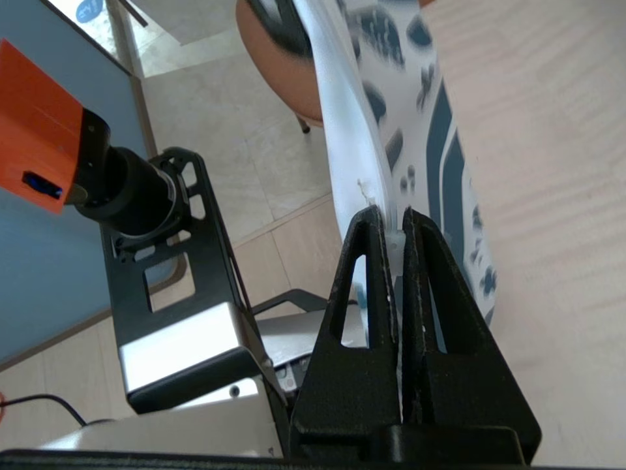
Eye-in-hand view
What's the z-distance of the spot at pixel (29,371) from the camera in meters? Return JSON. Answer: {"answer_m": 1.43}
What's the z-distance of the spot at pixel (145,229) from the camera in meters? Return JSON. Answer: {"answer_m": 0.52}
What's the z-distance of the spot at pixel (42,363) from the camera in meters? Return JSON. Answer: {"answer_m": 1.42}
